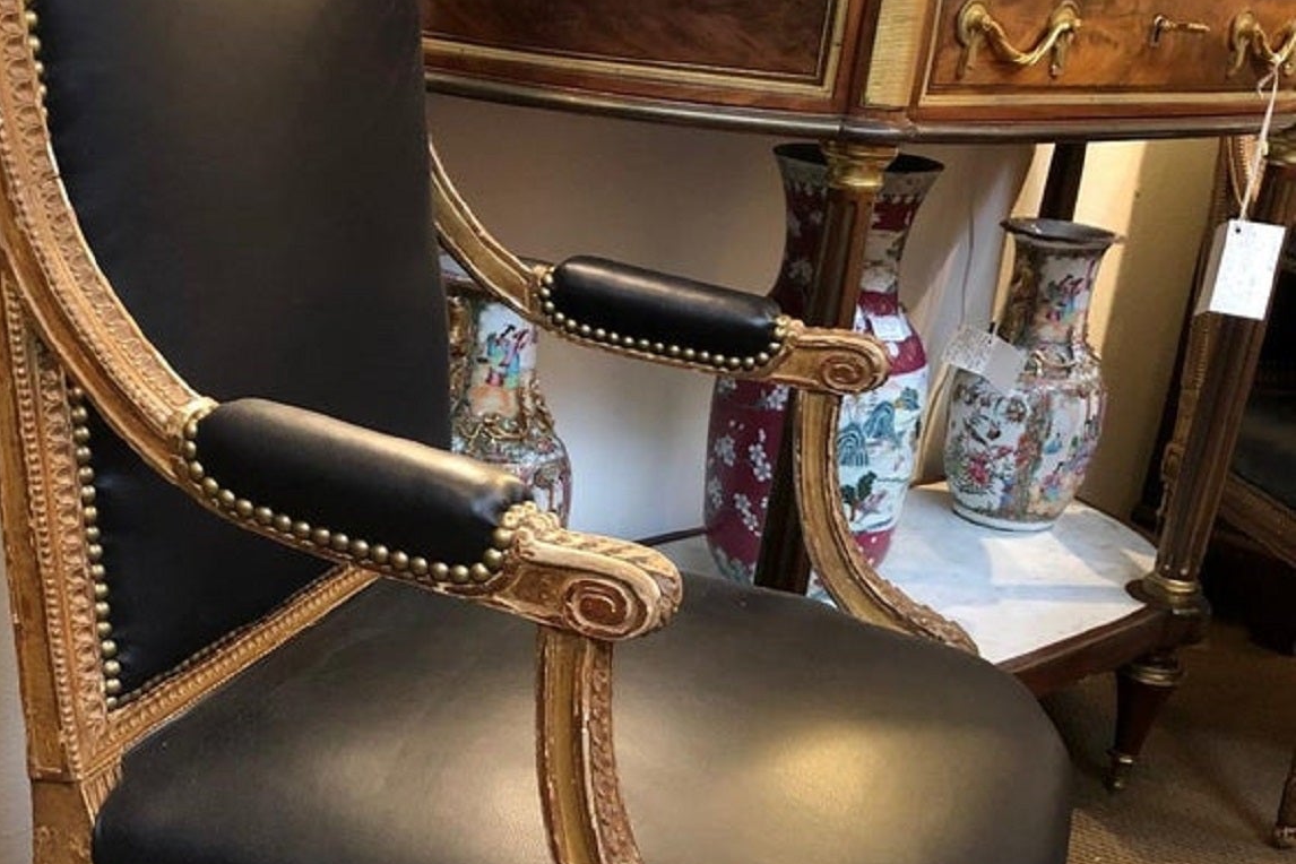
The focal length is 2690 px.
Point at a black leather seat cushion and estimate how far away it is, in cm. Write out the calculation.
Pixel: (726, 803)
Opposite edges: (115, 796), (1059, 850)
Size in the image = √((1059 − 115)² + (850 − 796)²) = 946 px
True size ≈ 51.2 cm
Distance = focal length × true size / size in the image = 2690 × 51.2 / 946 = 145.6 cm
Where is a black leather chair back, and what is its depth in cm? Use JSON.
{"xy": [233, 140], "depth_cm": 149.1}
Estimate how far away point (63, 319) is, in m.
1.42
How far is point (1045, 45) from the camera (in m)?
1.89
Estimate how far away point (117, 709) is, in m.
1.50
